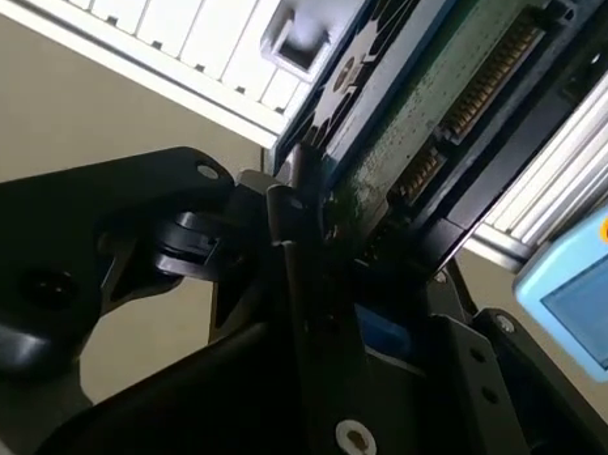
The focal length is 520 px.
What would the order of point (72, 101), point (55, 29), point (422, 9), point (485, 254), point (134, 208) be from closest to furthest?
point (134, 208)
point (422, 9)
point (55, 29)
point (485, 254)
point (72, 101)

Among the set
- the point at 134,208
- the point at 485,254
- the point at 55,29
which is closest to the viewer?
the point at 134,208

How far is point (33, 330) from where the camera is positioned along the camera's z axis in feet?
0.21

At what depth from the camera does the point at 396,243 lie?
0.11 metres

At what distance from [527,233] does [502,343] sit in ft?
1.56

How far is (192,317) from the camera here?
5.532ft

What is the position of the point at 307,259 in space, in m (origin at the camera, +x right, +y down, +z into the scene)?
(0.001, 0.006, 0.100)

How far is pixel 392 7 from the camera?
15.6 centimetres

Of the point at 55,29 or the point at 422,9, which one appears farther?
the point at 55,29

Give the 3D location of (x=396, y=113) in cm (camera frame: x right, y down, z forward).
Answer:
(2.2, -2.8, 12.4)

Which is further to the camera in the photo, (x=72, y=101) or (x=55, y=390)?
(x=72, y=101)

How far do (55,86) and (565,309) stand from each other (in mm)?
1236

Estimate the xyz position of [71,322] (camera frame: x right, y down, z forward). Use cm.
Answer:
(-3.0, 1.2, 6.8)

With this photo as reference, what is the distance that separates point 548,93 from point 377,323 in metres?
0.06

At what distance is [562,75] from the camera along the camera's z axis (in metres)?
0.09

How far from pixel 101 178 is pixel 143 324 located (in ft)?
5.66

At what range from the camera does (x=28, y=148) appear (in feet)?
4.54

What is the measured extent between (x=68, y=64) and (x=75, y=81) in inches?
1.65

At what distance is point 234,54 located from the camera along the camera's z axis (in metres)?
0.45

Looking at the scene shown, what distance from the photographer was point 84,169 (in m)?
0.09

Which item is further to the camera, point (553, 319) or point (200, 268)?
point (553, 319)

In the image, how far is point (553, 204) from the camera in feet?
1.72

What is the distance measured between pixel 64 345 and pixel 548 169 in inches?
20.52
